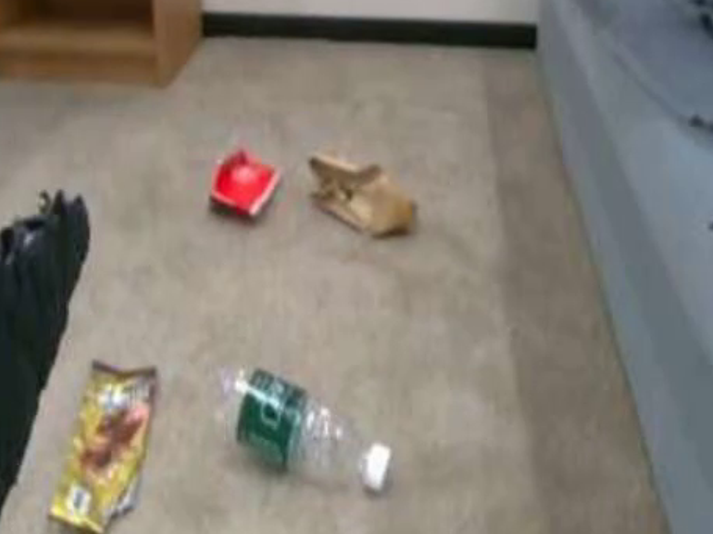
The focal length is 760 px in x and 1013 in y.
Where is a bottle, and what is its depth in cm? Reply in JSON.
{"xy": [296, 426], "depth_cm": 73.7}
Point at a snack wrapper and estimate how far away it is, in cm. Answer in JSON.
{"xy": [108, 445], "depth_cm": 78.0}
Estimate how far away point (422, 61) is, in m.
1.756
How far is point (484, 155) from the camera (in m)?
1.351
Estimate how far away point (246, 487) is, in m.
0.753
